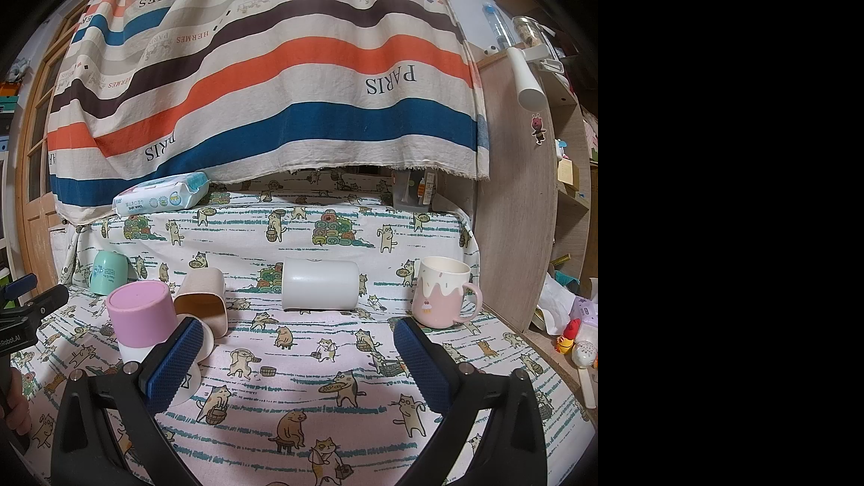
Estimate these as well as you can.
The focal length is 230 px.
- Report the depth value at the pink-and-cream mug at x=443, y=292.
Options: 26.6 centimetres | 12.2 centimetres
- 26.6 centimetres
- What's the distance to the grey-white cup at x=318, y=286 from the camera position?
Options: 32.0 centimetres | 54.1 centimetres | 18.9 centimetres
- 32.0 centimetres
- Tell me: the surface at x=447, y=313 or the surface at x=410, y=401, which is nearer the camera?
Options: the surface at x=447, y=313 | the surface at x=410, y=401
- the surface at x=410, y=401
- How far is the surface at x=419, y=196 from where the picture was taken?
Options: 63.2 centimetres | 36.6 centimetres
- 36.6 centimetres
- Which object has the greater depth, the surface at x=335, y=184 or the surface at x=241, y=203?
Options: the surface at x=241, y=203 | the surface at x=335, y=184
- the surface at x=335, y=184
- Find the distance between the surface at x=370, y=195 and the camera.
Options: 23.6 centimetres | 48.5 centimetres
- 48.5 centimetres
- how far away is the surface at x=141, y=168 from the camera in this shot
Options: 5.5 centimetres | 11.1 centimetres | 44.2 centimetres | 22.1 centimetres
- 44.2 centimetres
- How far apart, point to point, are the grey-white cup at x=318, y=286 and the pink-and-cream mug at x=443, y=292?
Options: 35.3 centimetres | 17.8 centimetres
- 17.8 centimetres
